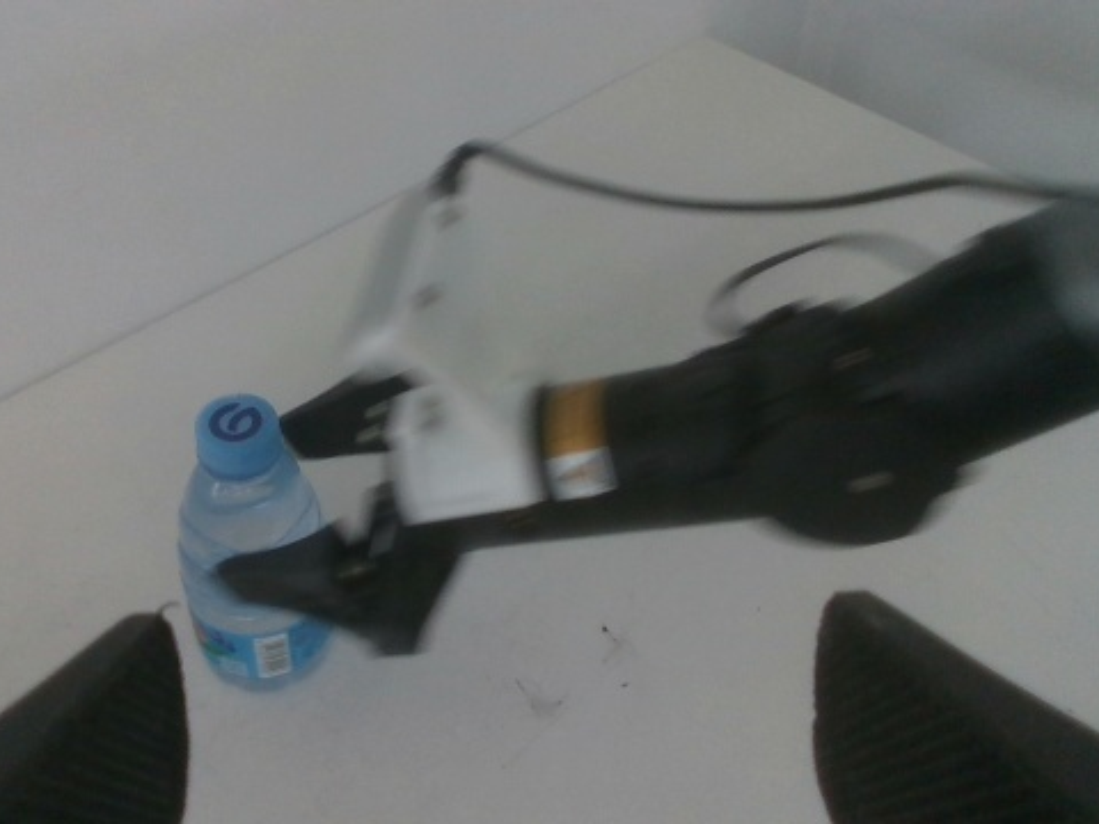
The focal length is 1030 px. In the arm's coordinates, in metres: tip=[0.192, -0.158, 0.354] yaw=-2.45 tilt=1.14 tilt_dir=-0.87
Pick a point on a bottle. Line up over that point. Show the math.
Bottle: pixel (248, 509)
Spot straight below the gripper: below the picture
Error right in the picture ≈ -0.096 m
Error up in the picture ≈ 0.188 m
Picture right, in the arm's axes = (cos(yaw), sin(yaw)) = (cos(-2.45), sin(-2.45)) = (-0.770, -0.638)
Picture up, in the arm's axes = (-sin(yaw), cos(yaw)) = (0.638, -0.770)
Move = error right × picture right + error up × picture up = -0.096 × (-0.770, -0.638) + 0.188 × (0.638, -0.770) = (0.194, -0.084) m
New position = tip + move = (0.192, -0.158) + (0.194, -0.084) = (0.386, -0.242) m
Distance to move = √(0.194² + (-0.084)²) = 0.211 m
Already lined up (within 0.02 m)? 0.211 ≥ 0.02, so no
